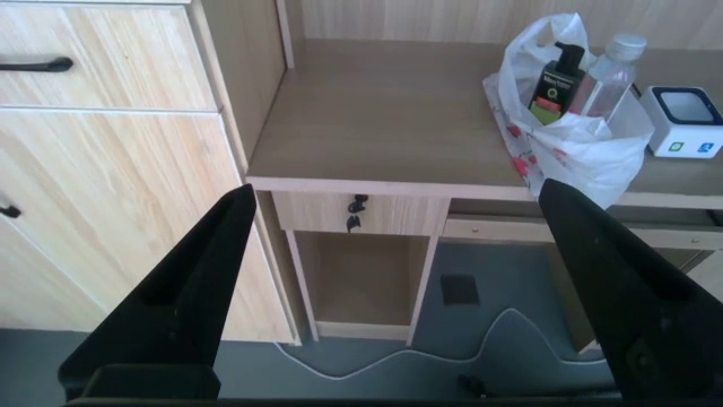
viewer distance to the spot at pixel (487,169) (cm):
58.0
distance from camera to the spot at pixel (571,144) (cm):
48.0
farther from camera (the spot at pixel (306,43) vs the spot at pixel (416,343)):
spot at pixel (416,343)
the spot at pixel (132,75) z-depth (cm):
43.3
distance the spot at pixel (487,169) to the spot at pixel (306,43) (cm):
49.4
